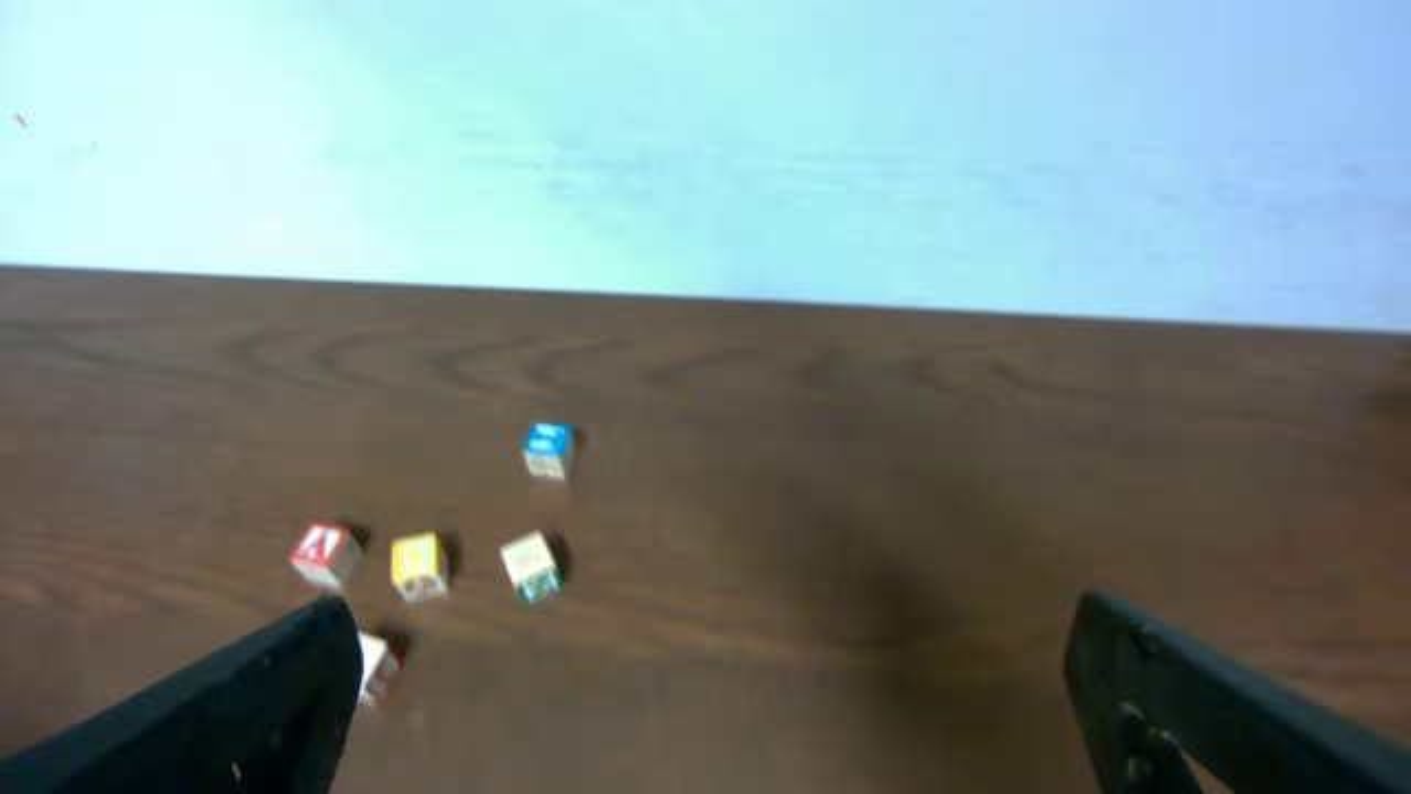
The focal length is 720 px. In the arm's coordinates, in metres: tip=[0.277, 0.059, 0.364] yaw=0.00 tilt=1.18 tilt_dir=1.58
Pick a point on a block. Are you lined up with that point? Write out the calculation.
Block: pixel (419, 552)
Where the gripper would land, going straight down: below the image
Offset right in the image ≈ -0.207 m
Offset up in the image ≈ 0.214 m
Image right, in the arm's axes = (cos(yaw), sin(yaw)) = (cos(0.00), sin(0.00)) = (1.000, 0.000)
Image up, in the arm's axes = (-sin(yaw), cos(yaw)) = (0.000, 1.000)
Move = offset right * image right + offset up * image up = -0.207 * (1.000, 0.000) + 0.214 * (0.000, 1.000) = (-0.207, 0.214) m
Goal = tip + move = (0.277, 0.059) + (-0.207, 0.214) = (0.070, 0.273) m
Distance to move = sqrt((-0.207)^2 + 0.214^2) = 0.298 m
Lined up (within 0.02 m)? 0.298 >= 0.02, so no
